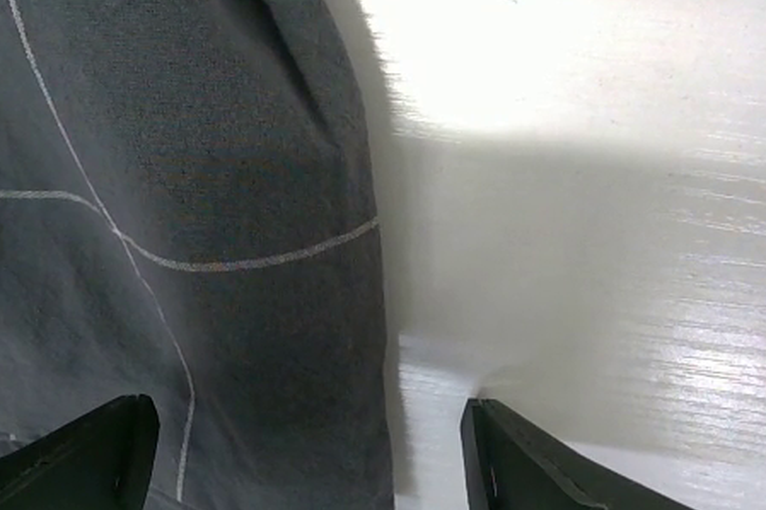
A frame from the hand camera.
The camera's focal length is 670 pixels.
> Would lining up on the placemat at pixel x=26, y=181 mean heading right?
[A] Yes
[B] No
[B]
> Tell me how much farther the gripper must advance to line up with the placemat at pixel x=26, y=181.
[A] 0.9 cm
[B] 3.4 cm
[C] 6.5 cm
[D] 1.8 cm
[B]
